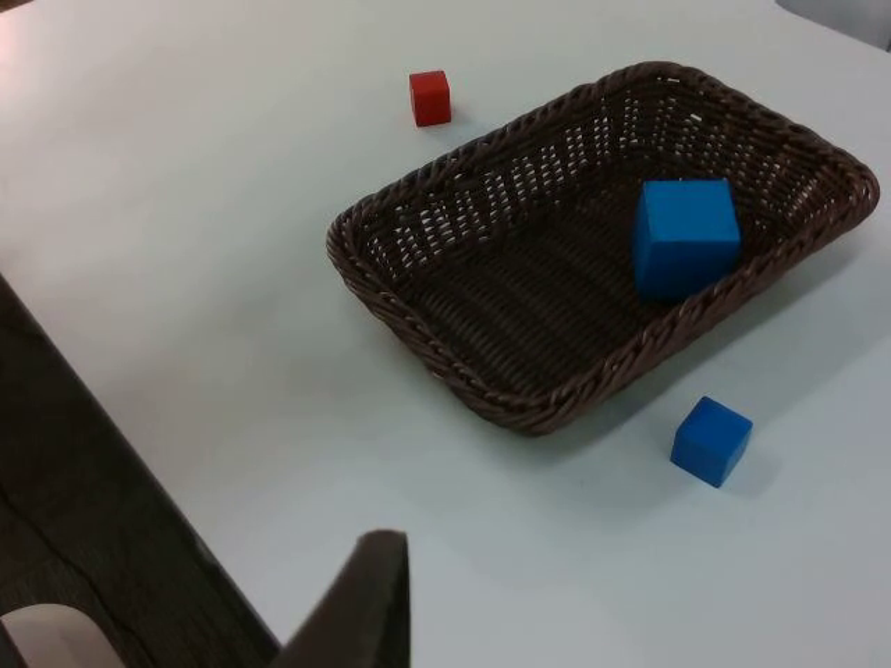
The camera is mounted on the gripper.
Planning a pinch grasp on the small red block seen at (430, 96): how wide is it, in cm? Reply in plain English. A gripper closing on the small red block seen at (430, 96) needs an opening of about 3.1 centimeters.
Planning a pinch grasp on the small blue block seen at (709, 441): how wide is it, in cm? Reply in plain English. A gripper closing on the small blue block seen at (709, 441) needs an opening of about 3.5 centimeters.
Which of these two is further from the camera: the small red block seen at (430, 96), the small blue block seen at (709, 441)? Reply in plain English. Of the small red block seen at (430, 96) and the small blue block seen at (709, 441), the more distant from the viewpoint is the small red block.
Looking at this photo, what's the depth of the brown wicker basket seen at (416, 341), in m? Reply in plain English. The camera is separated from the brown wicker basket seen at (416, 341) by 0.438 meters.
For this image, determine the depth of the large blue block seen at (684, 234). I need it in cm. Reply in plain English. The large blue block seen at (684, 234) has a depth from the camera of 48.5 centimeters.
